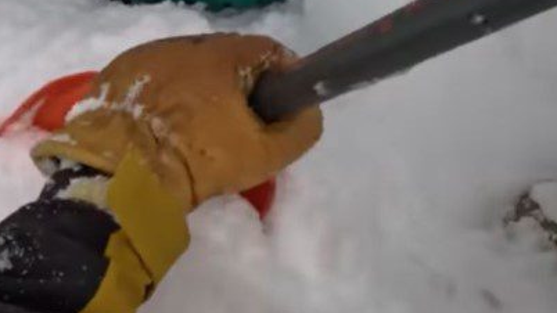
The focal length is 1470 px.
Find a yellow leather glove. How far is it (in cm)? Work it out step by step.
Location: (186, 118)
Edge pixels: (33, 148), (316, 107)
Apparent size = sqrt((316 - 33)^2 + (148 - 107)^2) = 286 px
Real size: about 20.0 cm
Depth = focal length * real size / apparent size = 1470 * 20.0 / 286 = 102.8 cm
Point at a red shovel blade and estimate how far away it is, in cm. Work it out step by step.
Location: (65, 99)
Edge pixels: (27, 99), (273, 195)
Apparent size = sqrt((273 - 27)^2 + (195 - 99)^2) = 264 px
Real size: about 21.6 cm
Depth = focal length * real size / apparent size = 1470 * 21.6 / 264 = 120.3 cm
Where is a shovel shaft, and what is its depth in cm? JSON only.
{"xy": [484, 2], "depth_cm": 83.7}
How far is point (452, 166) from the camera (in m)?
1.206
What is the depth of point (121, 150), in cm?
100.6
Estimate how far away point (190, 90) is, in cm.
103.7
